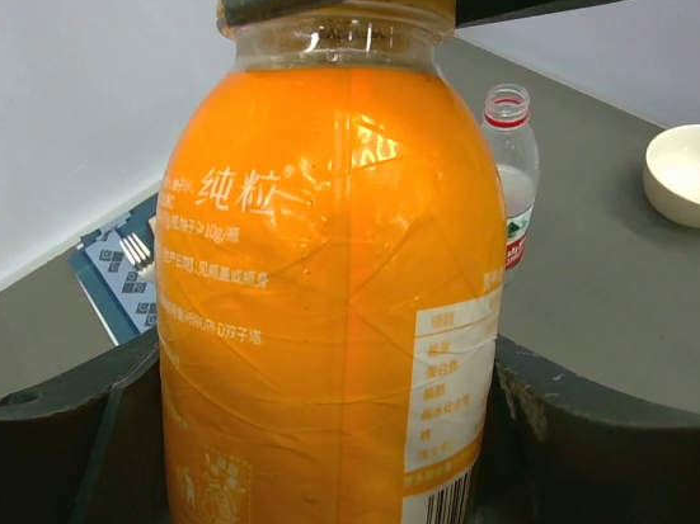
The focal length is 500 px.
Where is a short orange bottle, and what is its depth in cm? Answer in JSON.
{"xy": [332, 231], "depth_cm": 6.9}
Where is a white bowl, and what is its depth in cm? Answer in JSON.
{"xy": [682, 155], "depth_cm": 52.4}
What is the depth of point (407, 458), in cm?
7.6
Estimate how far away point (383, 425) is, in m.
0.074
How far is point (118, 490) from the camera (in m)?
0.079
